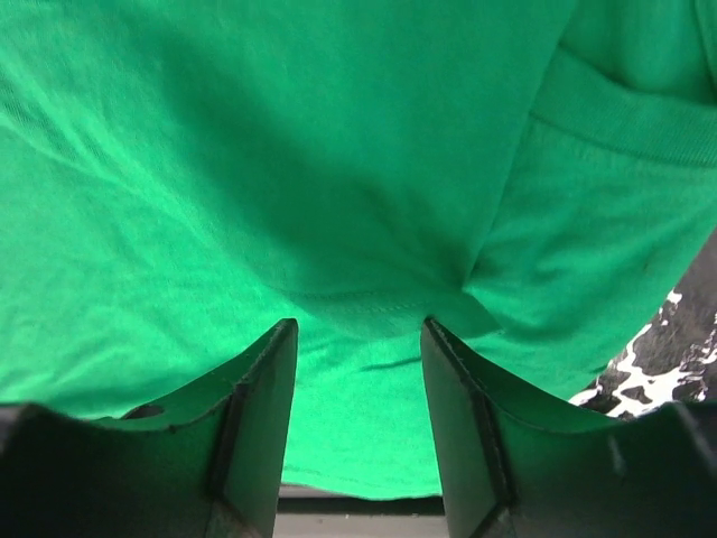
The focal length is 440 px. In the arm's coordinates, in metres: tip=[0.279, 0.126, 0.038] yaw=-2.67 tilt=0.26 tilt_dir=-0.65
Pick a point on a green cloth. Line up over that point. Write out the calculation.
Green cloth: pixel (225, 167)
Going straight down, the gripper lands at: (361, 312)
Error right in the image ~ -0.042 m
Error up in the image ~ 0.052 m
Image right, in the arm's axes = (cos(yaw), sin(yaw)) = (cos(-2.67), sin(-2.67)) = (-0.891, -0.454)
Image up, in the arm's axes = (-sin(yaw), cos(yaw)) = (0.454, -0.891)
Move = error right * image right + error up * image up = -0.042 * (-0.891, -0.454) + 0.052 * (0.454, -0.891) = (0.061, -0.027) m
New position = tip + move = (0.279, 0.126) + (0.061, -0.027) = (0.340, 0.099) m
Length of the move = sqrt(0.061**2 + (-0.027)**2) = 0.067 m
Lined up already (within 0.02 m)? 0.067 >= 0.02, so no
